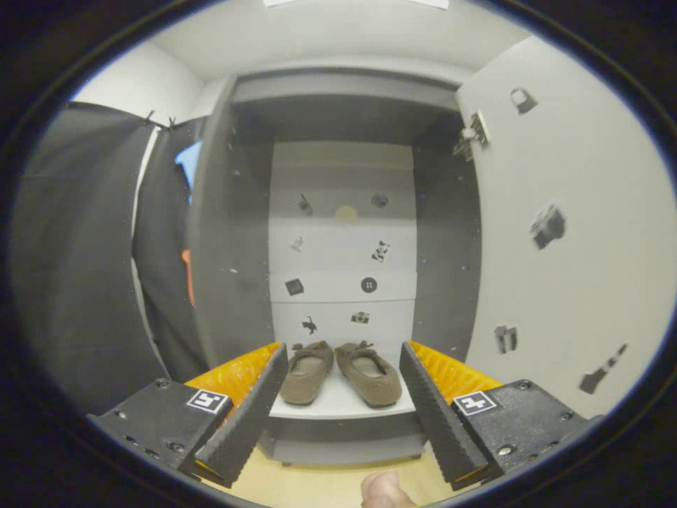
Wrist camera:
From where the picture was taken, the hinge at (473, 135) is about 24.3cm away.
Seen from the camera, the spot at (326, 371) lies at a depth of 37.6cm.
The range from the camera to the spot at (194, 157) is 67.7cm.
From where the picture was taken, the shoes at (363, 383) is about 30.3cm away.
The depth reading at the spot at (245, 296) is 36.8cm.
